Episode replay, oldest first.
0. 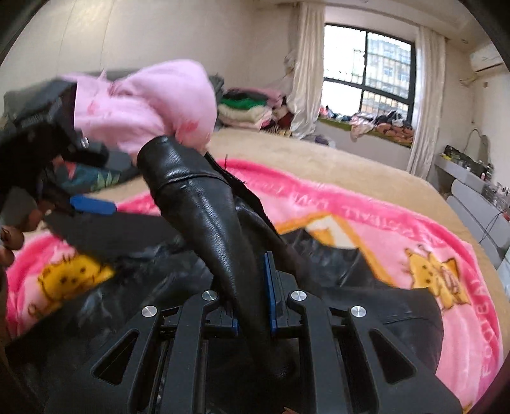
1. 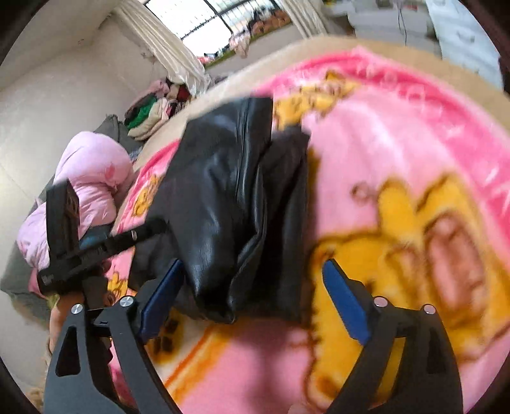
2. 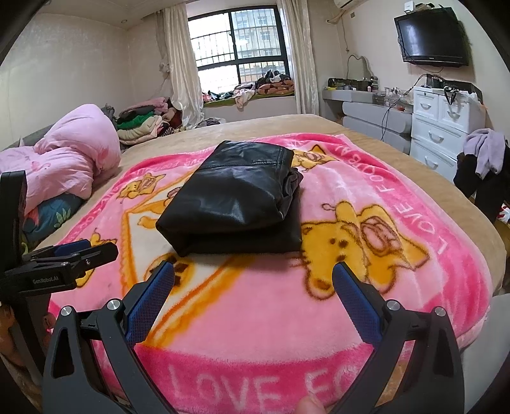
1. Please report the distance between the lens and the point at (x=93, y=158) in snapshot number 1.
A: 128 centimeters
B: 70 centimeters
B
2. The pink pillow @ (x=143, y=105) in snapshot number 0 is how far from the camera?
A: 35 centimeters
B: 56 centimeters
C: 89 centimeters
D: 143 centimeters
B
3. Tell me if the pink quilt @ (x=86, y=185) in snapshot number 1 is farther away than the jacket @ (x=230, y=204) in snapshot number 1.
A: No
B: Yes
B
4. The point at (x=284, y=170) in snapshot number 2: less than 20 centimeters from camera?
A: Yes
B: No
B
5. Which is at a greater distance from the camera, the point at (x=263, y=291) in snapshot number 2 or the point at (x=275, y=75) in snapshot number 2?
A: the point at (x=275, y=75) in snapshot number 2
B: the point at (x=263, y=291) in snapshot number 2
A
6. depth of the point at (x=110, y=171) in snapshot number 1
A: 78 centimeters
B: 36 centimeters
A
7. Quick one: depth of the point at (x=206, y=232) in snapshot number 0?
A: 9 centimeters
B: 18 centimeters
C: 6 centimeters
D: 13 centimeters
A
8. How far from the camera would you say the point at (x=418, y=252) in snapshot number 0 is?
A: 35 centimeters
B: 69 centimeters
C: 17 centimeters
A
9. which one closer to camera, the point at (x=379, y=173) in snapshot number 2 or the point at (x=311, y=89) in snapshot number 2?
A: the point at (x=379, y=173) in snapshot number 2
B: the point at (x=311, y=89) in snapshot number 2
A
